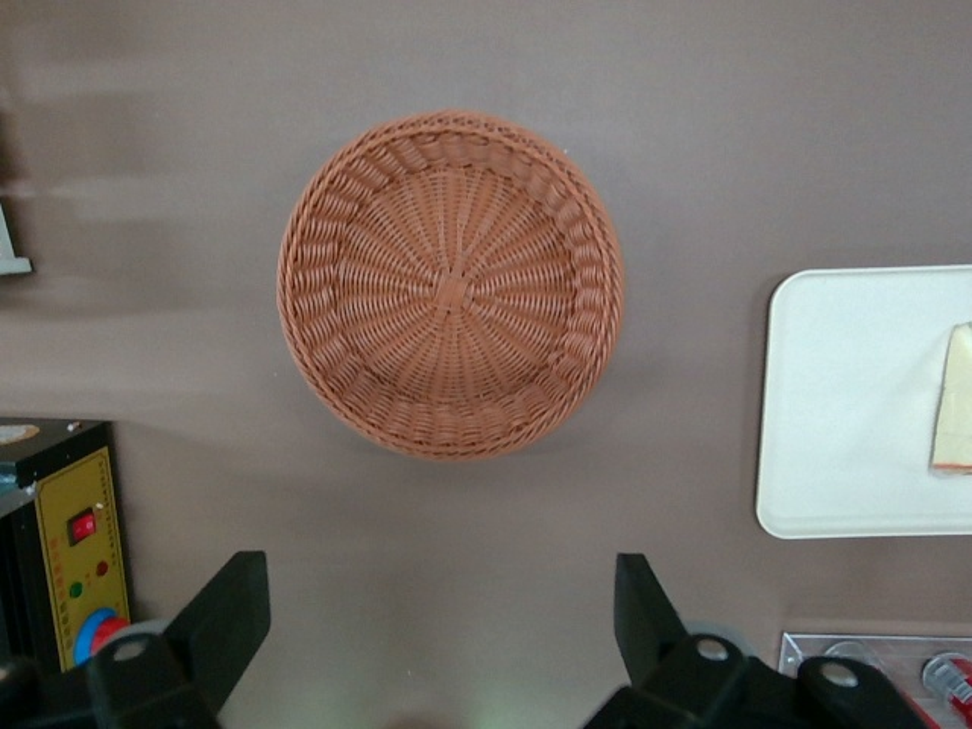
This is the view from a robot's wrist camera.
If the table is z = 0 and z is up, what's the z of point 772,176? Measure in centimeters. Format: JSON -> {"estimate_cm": 0.0}
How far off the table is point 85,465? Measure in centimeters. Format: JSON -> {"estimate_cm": 5.1}
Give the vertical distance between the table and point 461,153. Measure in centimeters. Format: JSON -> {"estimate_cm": 3.1}
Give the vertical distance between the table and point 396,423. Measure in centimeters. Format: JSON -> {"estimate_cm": 3.9}
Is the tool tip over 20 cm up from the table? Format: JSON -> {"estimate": true}
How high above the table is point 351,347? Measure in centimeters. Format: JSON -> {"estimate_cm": 1.6}
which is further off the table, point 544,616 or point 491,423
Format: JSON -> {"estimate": "point 491,423"}
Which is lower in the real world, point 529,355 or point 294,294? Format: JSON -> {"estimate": "point 529,355"}
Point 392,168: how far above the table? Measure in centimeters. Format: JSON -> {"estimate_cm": 2.8}
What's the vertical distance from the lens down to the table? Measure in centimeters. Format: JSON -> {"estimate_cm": 55.5}
